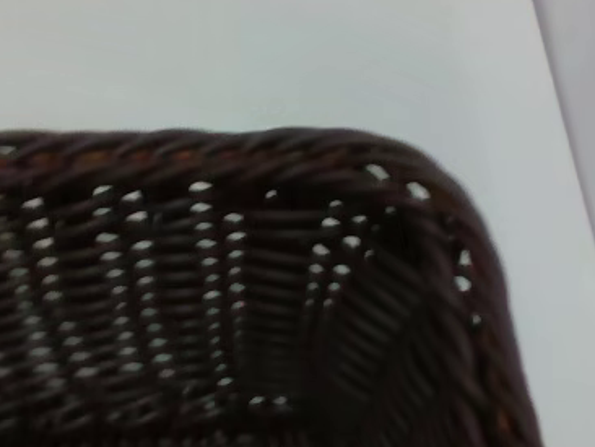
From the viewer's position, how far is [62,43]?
0.466m

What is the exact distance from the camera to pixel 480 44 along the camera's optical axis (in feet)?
1.627

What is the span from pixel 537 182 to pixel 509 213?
23mm

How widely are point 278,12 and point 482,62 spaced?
0.101 metres

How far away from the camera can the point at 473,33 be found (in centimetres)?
49.9

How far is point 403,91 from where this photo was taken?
470 mm

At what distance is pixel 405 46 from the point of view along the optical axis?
1.589 ft

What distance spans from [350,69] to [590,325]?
16.0 centimetres

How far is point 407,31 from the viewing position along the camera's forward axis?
0.490m

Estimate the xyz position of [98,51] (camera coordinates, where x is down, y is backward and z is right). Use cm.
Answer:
(-8.1, -46.5, -9.3)

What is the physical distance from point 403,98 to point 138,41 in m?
0.127

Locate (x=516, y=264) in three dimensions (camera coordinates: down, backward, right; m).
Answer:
(0.018, -0.434, 0.095)

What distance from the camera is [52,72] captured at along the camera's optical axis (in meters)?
0.458

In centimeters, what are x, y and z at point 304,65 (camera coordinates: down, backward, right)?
(-7.3, -46.6, 0.3)

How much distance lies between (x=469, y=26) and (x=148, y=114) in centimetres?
16.6

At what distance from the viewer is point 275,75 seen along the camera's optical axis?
1.515 ft

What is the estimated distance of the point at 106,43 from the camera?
46.8cm
